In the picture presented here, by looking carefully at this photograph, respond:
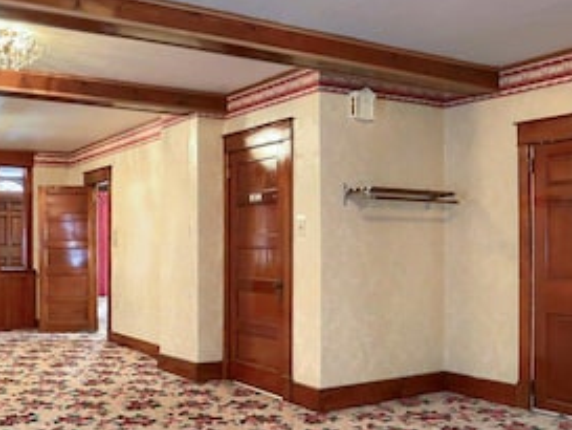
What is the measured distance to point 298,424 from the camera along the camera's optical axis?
4.66m

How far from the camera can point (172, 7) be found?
3.85 metres

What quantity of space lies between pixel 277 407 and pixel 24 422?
75.7 inches

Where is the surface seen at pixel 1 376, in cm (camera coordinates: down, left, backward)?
(151, 267, -577)

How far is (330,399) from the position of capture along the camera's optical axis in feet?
16.8

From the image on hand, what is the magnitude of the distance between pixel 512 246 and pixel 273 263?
1895mm

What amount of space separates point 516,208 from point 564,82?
0.99m

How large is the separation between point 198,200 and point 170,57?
5.32ft

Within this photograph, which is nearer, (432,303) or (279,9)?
(279,9)

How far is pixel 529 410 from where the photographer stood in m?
5.31

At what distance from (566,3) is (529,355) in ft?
8.63

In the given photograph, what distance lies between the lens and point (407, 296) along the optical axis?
572 cm

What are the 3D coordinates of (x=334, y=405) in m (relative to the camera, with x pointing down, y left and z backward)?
(1.48, -0.35, -5.14)

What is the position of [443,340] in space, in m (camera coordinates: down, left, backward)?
(1.11, -1.33, -5.96)

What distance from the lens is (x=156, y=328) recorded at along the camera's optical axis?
23.5ft

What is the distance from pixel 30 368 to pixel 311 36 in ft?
13.8

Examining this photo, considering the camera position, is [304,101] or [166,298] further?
[166,298]

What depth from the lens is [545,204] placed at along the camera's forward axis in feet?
17.6

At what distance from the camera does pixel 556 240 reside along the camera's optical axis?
17.3 feet

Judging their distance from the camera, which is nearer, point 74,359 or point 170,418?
point 170,418

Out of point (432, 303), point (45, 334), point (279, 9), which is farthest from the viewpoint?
point (45, 334)

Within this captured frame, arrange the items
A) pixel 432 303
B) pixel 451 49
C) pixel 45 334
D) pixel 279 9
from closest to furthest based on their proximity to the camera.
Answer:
pixel 279 9
pixel 451 49
pixel 432 303
pixel 45 334

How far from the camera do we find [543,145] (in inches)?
212
